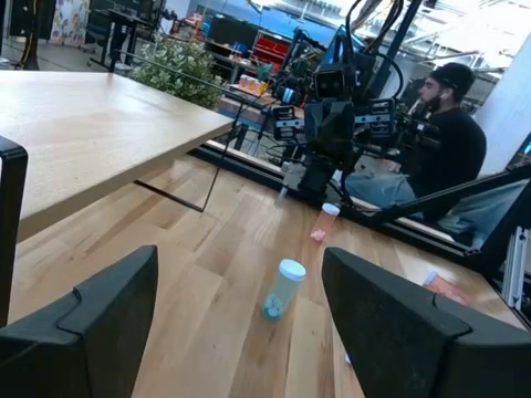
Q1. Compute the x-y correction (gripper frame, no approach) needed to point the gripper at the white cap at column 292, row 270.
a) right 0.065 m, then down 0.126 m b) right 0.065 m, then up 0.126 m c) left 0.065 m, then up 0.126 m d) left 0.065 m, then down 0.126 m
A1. a)

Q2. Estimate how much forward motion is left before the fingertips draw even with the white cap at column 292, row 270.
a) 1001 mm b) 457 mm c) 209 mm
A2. c)

